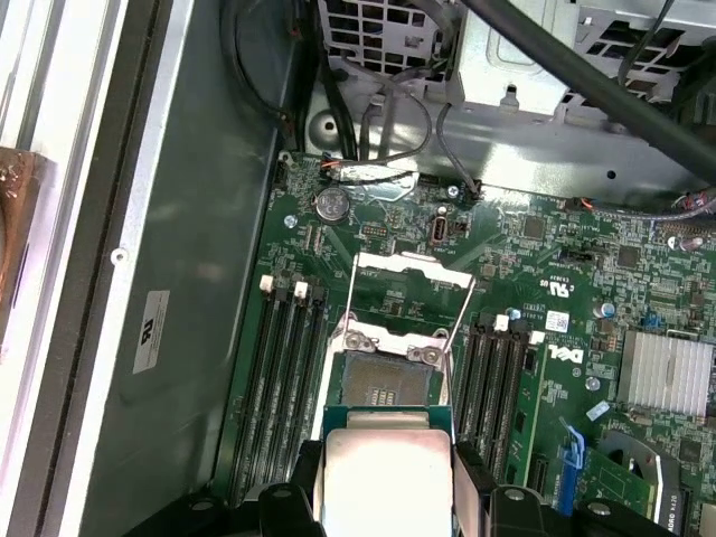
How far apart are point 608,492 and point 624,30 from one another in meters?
0.222

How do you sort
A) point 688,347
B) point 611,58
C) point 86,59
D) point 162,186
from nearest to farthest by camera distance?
1. point 162,186
2. point 611,58
3. point 688,347
4. point 86,59

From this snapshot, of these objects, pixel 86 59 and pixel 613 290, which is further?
pixel 86 59

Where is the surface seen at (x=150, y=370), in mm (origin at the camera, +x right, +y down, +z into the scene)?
(-78, 37, 167)

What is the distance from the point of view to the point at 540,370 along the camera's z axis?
230 millimetres

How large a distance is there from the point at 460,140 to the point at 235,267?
0.163 metres

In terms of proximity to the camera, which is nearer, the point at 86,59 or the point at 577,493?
the point at 577,493

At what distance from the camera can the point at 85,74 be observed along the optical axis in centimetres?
30.7

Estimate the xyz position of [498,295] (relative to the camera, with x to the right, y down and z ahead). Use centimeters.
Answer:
(8.5, 1.3, 26.5)

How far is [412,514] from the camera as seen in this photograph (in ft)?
0.474

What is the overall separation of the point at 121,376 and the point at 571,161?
0.909ft

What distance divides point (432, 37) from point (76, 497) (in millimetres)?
250

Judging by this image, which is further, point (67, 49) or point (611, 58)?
point (67, 49)

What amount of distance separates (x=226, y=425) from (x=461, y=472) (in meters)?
0.170

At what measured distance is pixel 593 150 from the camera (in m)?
0.283

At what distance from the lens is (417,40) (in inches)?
9.51

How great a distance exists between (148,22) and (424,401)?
22.2 centimetres

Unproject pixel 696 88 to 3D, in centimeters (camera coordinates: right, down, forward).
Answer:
(15.7, -8.6, 20.3)

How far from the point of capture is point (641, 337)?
250 mm

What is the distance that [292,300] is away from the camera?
26.6cm

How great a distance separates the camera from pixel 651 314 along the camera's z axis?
26.1 centimetres

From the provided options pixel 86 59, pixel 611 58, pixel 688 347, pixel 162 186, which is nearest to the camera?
pixel 162 186

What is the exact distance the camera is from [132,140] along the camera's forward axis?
123 mm
